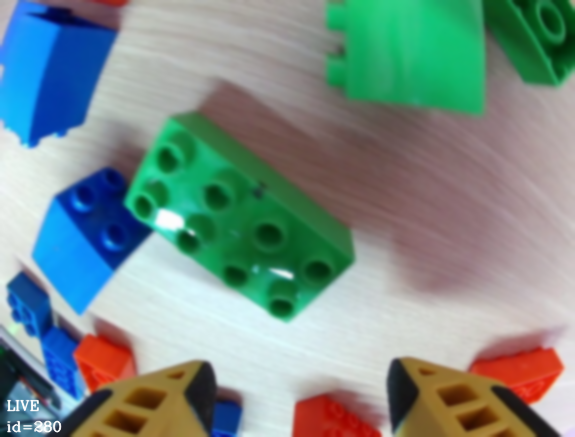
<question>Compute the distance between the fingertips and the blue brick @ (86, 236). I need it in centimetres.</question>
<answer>8 cm</answer>
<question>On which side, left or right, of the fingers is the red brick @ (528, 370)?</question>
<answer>right</answer>
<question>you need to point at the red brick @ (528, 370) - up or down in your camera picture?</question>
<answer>down</answer>
